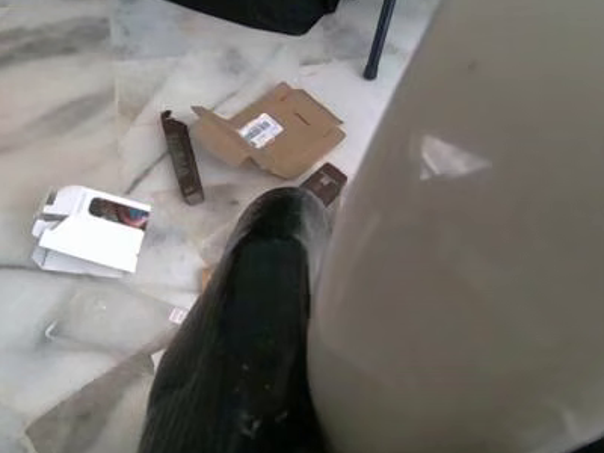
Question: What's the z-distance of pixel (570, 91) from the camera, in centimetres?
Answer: ~6.2 centimetres.

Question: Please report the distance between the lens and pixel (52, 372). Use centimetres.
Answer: ~75.9 centimetres.

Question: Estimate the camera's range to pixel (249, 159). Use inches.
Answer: ~36.5 inches.

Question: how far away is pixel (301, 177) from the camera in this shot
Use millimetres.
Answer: ~926 millimetres.

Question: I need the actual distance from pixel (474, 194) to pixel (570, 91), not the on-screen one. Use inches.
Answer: ~0.6 inches.

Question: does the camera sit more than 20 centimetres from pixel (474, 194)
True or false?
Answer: False.

